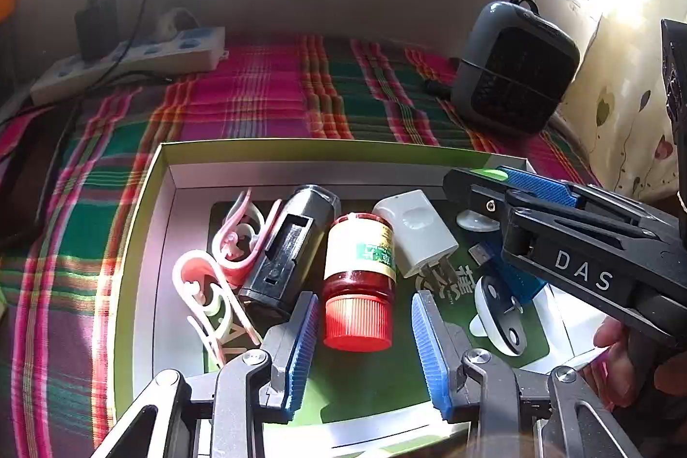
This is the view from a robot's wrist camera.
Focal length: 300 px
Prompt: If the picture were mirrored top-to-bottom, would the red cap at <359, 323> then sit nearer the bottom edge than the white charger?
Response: No.

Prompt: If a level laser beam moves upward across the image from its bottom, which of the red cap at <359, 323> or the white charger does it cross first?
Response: The red cap.

